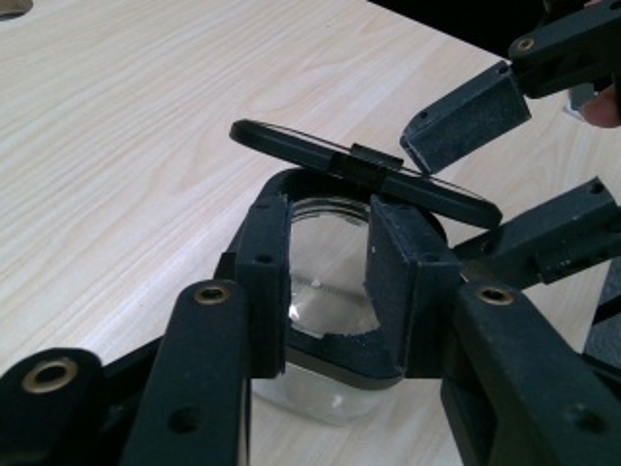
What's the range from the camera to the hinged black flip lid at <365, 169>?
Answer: That's 5.4 in.
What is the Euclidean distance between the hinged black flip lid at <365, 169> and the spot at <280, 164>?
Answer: Roughly 6.2 in in a straight line.
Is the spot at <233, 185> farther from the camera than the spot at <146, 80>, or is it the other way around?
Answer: The spot at <146, 80> is more distant.
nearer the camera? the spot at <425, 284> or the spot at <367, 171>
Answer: The spot at <425, 284>, by the look of it.
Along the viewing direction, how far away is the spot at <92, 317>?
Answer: I'd estimate 8.4 in.
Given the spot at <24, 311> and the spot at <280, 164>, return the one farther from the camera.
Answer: I'd go with the spot at <280, 164>.
